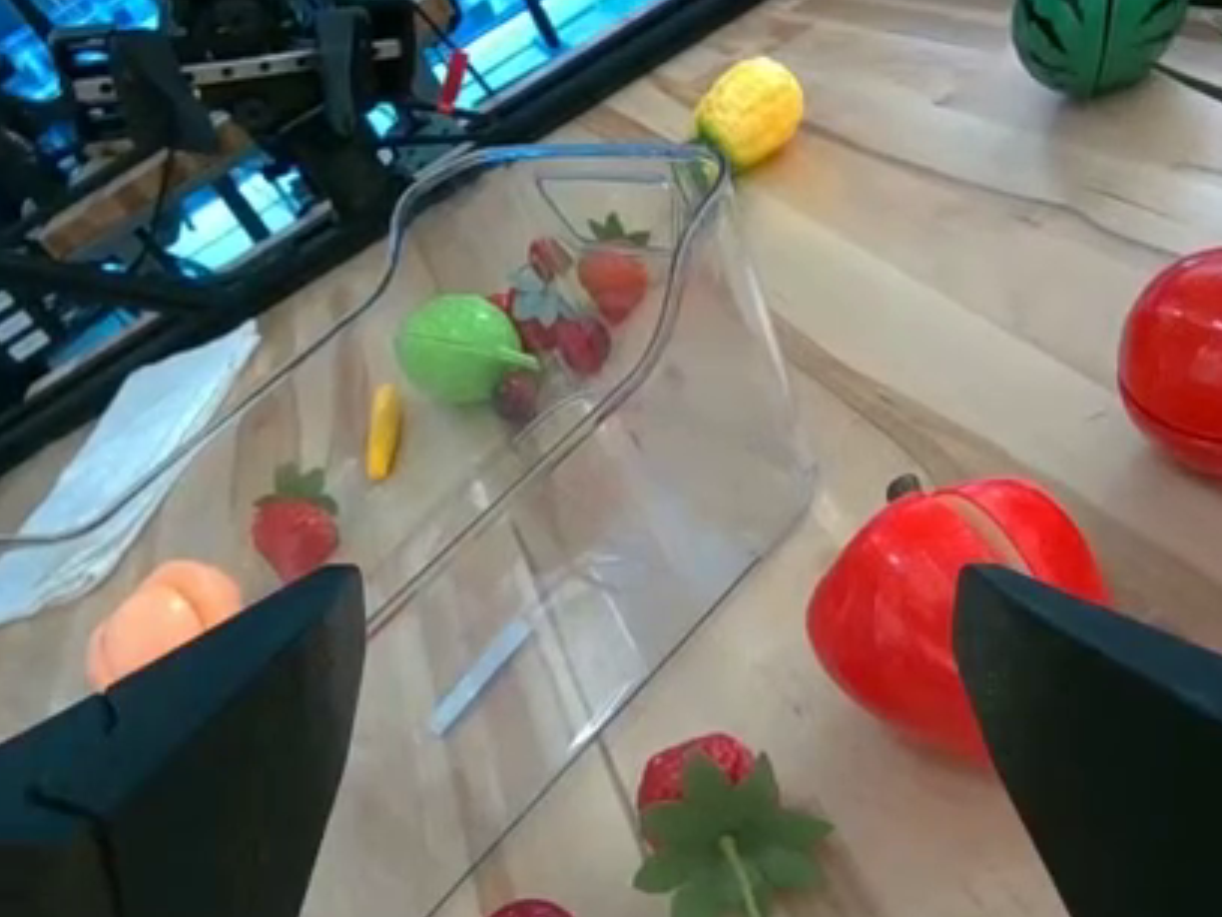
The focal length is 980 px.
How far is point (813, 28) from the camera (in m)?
0.613
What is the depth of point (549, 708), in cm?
28.7
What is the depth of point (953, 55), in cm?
49.1
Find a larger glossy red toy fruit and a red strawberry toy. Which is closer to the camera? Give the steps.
Larger glossy red toy fruit: pixel (989, 519), depth ≈ 20.0 cm
Red strawberry toy: pixel (295, 531), depth ≈ 39.6 cm
Comparison: 20.0 < 39.6
Answer: larger glossy red toy fruit
